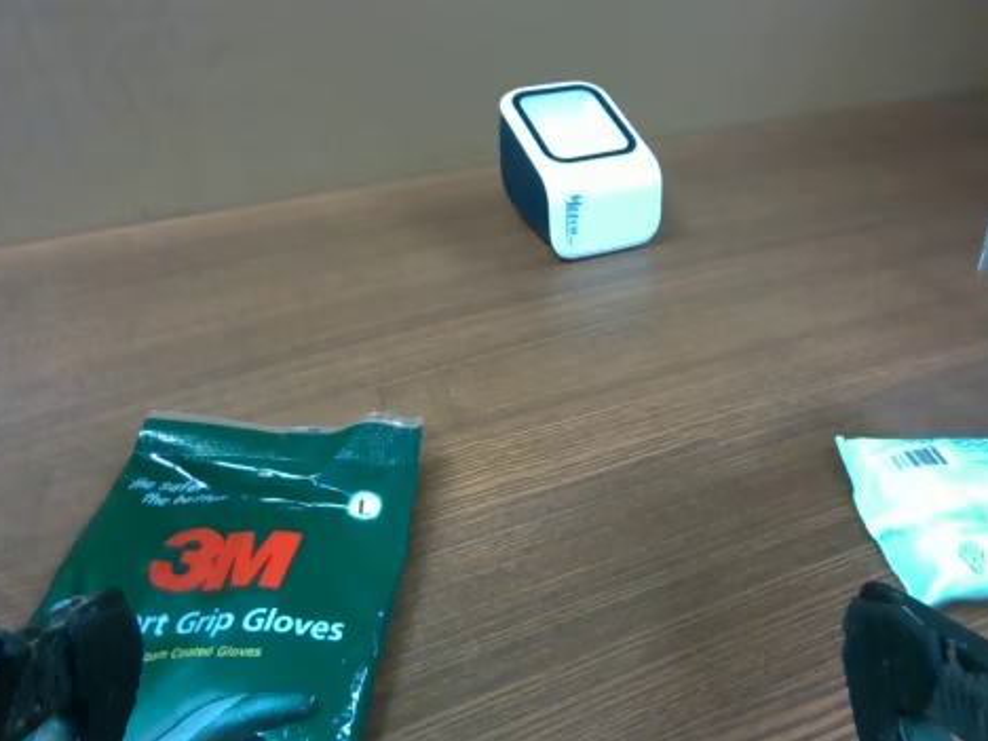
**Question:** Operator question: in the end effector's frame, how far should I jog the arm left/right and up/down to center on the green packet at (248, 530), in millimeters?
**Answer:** 102 millimeters to the left, 106 millimeters down.

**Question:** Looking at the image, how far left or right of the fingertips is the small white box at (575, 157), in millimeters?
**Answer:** 53 millimeters to the right.

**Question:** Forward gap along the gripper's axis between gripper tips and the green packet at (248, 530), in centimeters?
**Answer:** Approx. 15.3 centimeters.

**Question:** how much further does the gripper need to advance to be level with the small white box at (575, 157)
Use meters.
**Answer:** Approx. 0.416 meters.

